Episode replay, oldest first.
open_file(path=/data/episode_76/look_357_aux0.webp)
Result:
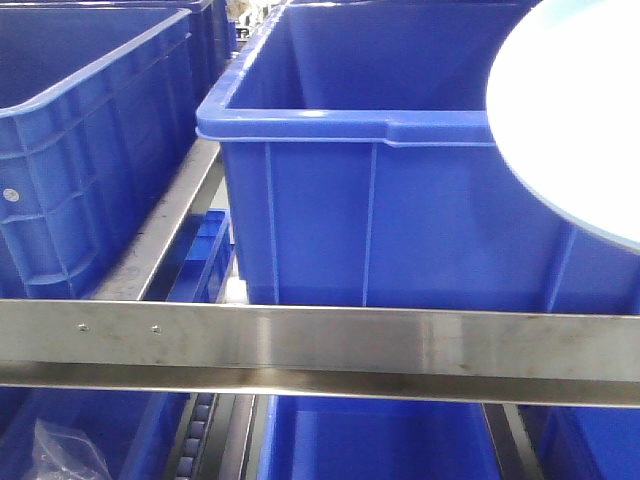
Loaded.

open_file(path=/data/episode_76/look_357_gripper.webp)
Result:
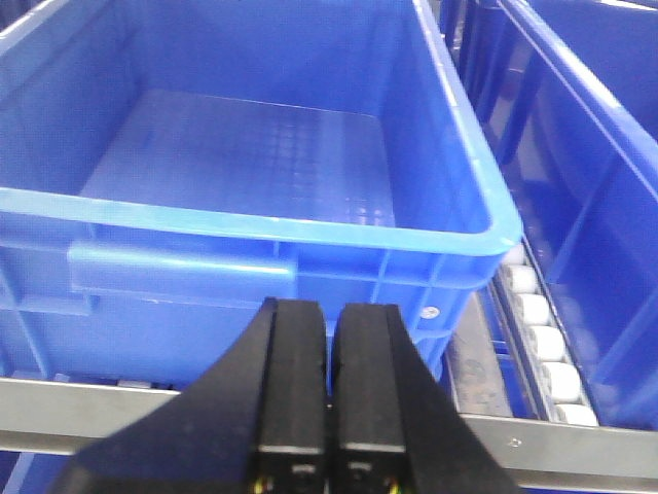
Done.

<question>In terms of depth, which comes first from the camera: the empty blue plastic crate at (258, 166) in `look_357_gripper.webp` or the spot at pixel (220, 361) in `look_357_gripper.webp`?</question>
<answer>Going with the spot at pixel (220, 361) in `look_357_gripper.webp`.</answer>
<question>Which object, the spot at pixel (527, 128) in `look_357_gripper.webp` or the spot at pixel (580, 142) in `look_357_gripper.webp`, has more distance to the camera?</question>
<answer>The spot at pixel (527, 128) in `look_357_gripper.webp` sits farther back.</answer>
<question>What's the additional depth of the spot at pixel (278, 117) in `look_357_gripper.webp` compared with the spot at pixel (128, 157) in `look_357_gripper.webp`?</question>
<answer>It's 96 mm deeper.</answer>
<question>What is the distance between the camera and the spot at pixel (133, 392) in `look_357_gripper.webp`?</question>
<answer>It's 307 mm away.</answer>
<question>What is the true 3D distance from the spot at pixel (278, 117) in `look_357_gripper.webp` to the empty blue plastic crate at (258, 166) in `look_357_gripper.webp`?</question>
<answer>Looks like 99 mm.</answer>
